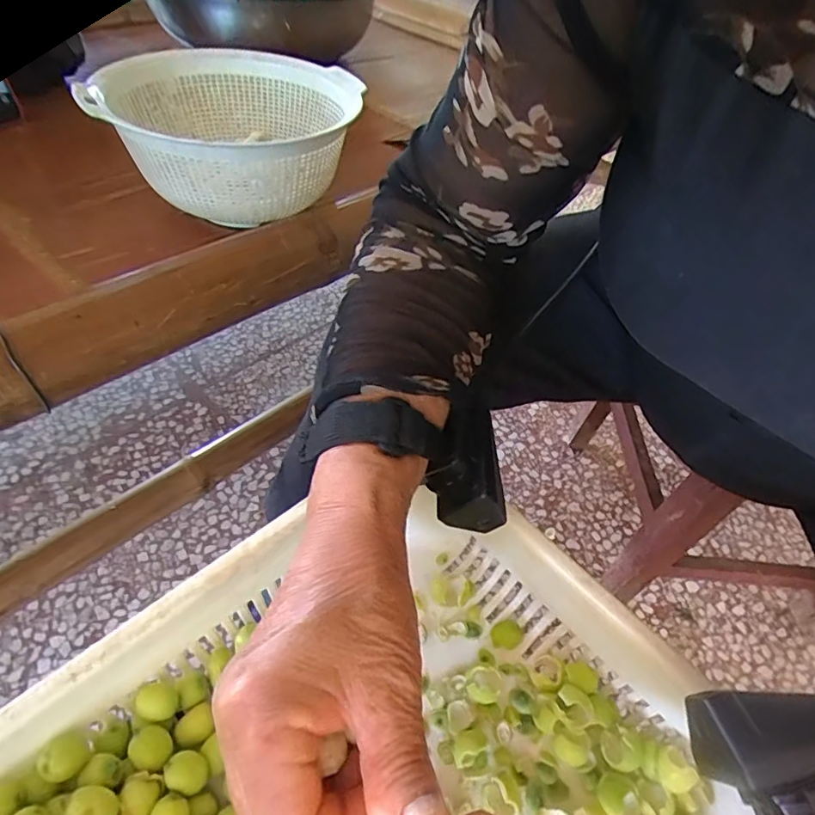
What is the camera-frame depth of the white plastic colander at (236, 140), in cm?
43.0
